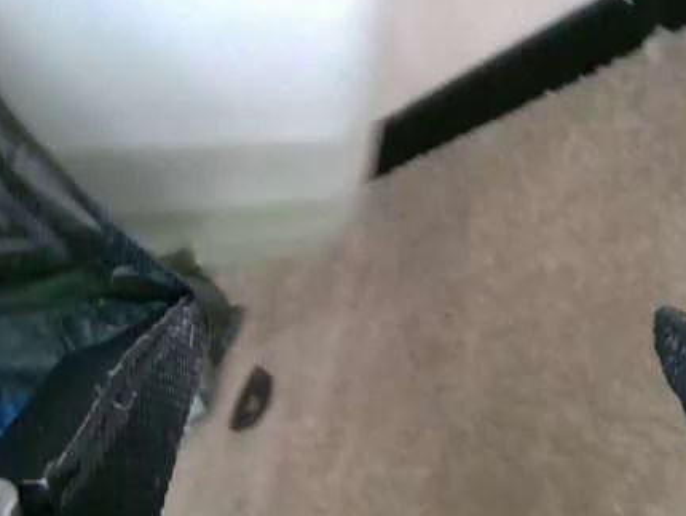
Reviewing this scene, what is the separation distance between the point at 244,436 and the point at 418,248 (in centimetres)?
25.0

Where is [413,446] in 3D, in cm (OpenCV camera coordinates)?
(5.9, 11.9, 42.8)

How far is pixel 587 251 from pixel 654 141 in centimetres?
8.8

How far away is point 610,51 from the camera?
0.475m

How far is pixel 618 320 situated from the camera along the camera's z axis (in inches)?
14.29

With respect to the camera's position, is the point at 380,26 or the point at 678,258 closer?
the point at 678,258

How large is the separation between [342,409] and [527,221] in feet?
0.718

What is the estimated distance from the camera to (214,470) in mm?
587

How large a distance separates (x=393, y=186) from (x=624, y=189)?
0.263 metres

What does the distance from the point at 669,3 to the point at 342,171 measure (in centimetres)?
36.3

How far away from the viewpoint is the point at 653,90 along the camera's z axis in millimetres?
436

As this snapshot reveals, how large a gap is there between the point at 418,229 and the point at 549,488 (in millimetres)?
264

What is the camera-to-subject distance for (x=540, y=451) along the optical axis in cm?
35.5

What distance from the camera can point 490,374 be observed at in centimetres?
41.3

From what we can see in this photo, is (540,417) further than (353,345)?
No

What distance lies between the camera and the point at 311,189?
0.687 metres

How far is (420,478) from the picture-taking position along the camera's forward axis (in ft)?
1.342

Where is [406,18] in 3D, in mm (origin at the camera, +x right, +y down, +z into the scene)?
(61, -173, 509)

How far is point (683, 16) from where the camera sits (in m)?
0.439

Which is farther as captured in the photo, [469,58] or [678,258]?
[469,58]

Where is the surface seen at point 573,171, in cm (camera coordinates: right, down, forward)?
(20.4, -5.7, 45.5)
